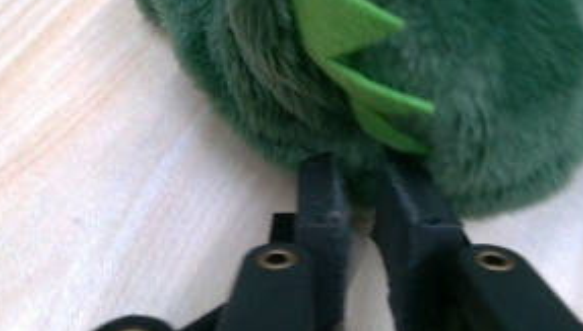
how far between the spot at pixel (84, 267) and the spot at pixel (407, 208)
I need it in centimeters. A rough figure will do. 9 cm
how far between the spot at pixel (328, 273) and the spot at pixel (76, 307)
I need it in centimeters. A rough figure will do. 8 cm
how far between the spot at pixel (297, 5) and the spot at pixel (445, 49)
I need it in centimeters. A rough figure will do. 3 cm
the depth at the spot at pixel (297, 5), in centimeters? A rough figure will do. 7 cm
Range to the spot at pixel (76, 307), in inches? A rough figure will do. 5 in
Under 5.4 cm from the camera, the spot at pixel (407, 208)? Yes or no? no
